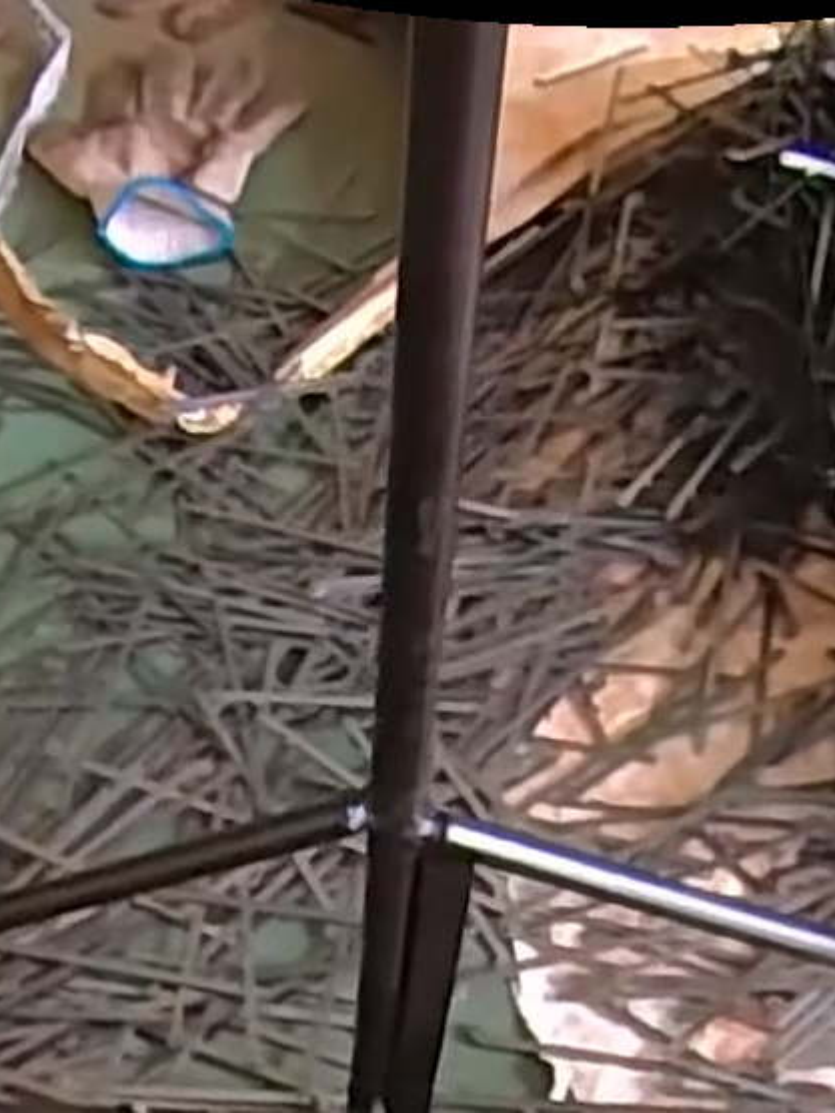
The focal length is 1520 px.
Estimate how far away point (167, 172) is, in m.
0.801
